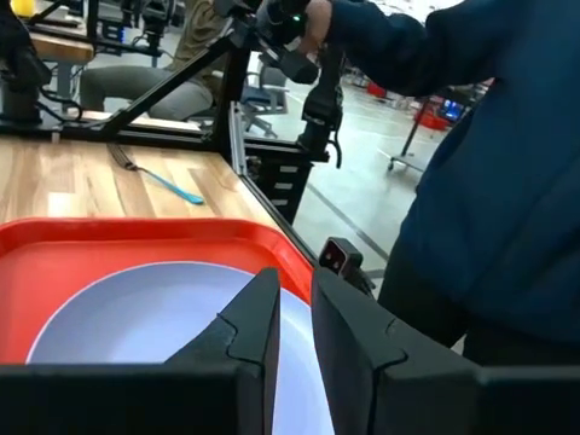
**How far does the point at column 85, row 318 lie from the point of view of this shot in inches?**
12.2in.

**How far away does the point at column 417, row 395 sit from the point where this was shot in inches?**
2.0in.

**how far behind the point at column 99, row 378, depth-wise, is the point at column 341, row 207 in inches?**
114.2in.

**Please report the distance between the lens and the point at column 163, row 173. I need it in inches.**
25.9in.

